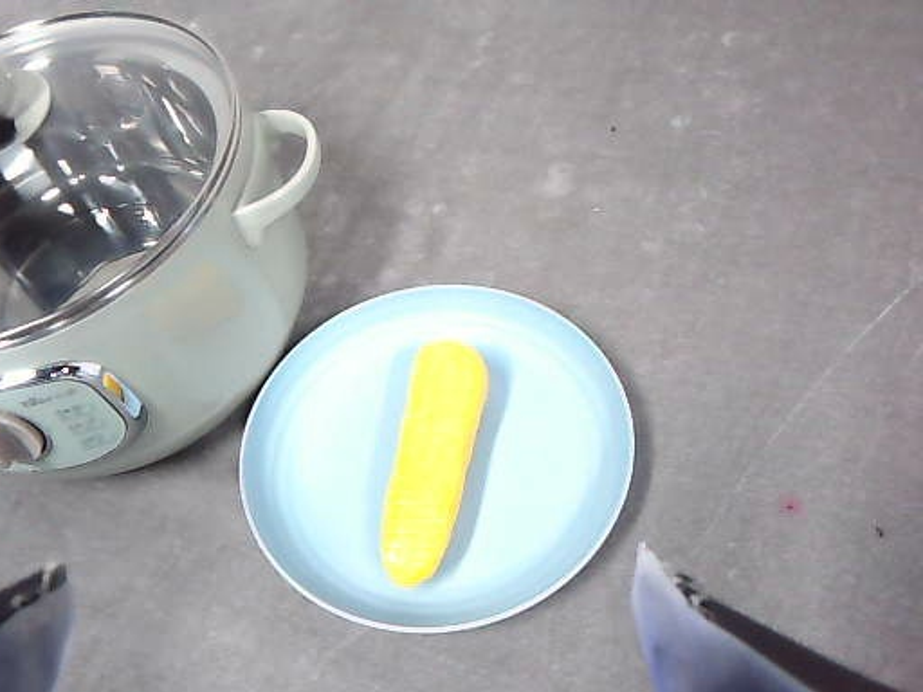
If the light-blue plate near <552, 464> moves to the left, does it get farther from the gripper? Reply YES or NO. NO
Is the gripper to the right of the yellow corn near <447, 377>? Reply YES or NO. NO
If the gripper were moved 10cm forward, would its fingertips pass beyond the light-blue plate near <552, 464>? Reply YES or NO. NO
